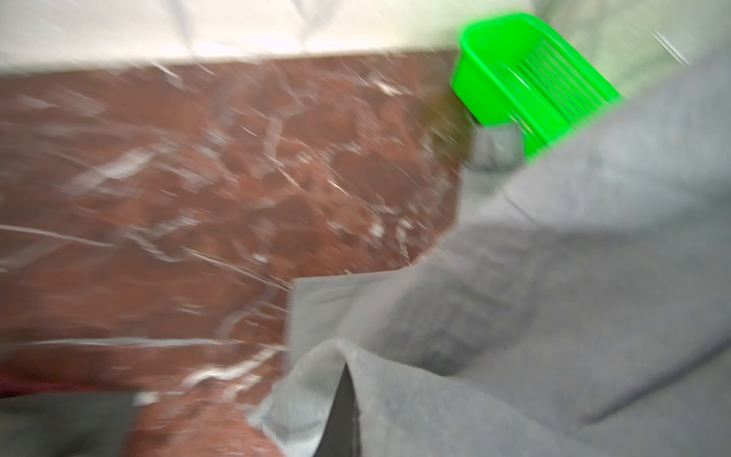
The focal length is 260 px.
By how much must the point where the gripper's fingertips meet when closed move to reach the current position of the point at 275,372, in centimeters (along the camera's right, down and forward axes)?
(-10.5, 11.1, 21.3)

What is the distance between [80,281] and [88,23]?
14.61 inches

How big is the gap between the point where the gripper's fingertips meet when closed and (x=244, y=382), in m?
0.27

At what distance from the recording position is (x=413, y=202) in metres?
0.44

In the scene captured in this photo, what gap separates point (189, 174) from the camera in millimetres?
375

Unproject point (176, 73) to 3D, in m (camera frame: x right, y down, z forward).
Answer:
(-0.318, -0.245, 0.435)

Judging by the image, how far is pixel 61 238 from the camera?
31.3cm

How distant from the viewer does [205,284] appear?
0.33 metres

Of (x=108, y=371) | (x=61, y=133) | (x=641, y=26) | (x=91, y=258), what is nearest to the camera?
(x=108, y=371)

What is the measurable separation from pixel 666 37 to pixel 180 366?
3.144 ft

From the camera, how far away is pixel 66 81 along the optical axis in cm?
39.0

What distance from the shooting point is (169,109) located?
0.41 m

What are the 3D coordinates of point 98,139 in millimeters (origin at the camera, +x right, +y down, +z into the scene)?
(-380, -118, 367)

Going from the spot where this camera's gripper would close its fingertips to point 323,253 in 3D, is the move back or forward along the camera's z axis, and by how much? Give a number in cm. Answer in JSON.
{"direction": "forward", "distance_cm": 27.8}

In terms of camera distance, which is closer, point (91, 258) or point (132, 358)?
point (132, 358)

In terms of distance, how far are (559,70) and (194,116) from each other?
0.74 m

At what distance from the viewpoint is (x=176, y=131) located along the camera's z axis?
15.58 inches

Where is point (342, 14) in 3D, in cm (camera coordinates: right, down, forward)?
(-4.3, -39.6, 51.0)

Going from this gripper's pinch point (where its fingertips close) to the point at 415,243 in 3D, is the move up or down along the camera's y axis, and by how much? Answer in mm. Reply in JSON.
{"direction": "up", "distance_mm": 27}

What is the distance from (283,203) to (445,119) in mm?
366

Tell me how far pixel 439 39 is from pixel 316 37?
0.32 m

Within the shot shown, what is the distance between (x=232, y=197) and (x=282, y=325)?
18.8 cm

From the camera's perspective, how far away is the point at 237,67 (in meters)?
0.47

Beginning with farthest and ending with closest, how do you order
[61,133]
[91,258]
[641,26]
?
[641,26]
[61,133]
[91,258]

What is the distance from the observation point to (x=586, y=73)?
53.2cm

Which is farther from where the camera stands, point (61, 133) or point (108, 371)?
point (61, 133)
